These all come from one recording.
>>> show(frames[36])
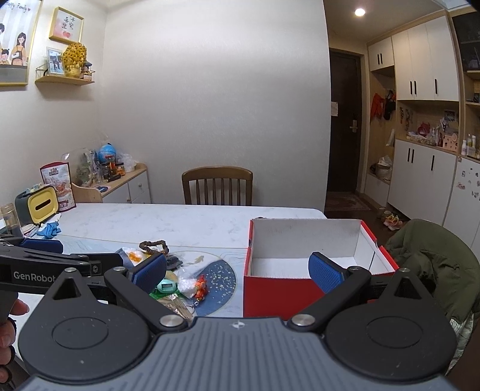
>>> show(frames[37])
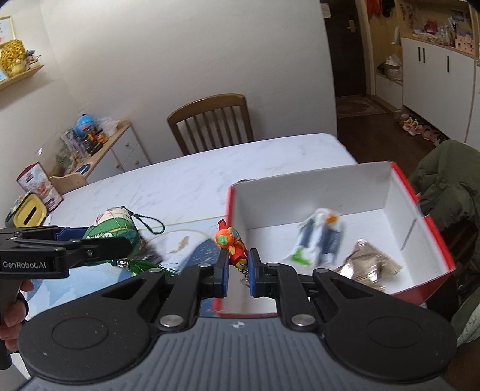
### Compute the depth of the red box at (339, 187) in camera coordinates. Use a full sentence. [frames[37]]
From where the picture was taken, the red box at (339, 187) is about 34.6 cm away.

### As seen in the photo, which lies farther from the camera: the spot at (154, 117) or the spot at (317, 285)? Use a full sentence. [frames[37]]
Between the spot at (317, 285) and the spot at (154, 117), the one that lies farther from the camera is the spot at (154, 117).

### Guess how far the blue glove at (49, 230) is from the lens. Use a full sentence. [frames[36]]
The blue glove at (49, 230) is at a depth of 60.8 cm.

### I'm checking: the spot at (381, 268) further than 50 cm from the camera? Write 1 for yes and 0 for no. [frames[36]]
0

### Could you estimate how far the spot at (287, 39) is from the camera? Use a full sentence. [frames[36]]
As far as I can tell, the spot at (287, 39) is 118.8 cm from the camera.

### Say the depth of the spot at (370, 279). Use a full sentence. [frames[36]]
The distance between the lens and the spot at (370, 279) is 7.7 cm.

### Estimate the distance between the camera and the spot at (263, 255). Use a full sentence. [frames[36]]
The z-distance from the camera to the spot at (263, 255) is 54.7 cm.

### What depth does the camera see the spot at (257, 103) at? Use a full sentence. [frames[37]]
The camera sees the spot at (257, 103) at a depth of 123.6 cm.

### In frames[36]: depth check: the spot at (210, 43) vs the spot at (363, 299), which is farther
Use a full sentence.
Of the spot at (210, 43) and the spot at (363, 299), the one farther from the camera is the spot at (210, 43).

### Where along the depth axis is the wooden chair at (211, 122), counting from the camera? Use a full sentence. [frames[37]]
As far as I can tell, the wooden chair at (211, 122) is 123.3 cm from the camera.

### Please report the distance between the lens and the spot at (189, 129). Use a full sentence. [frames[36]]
Measured from the camera, the spot at (189, 129) is 142.1 cm away.

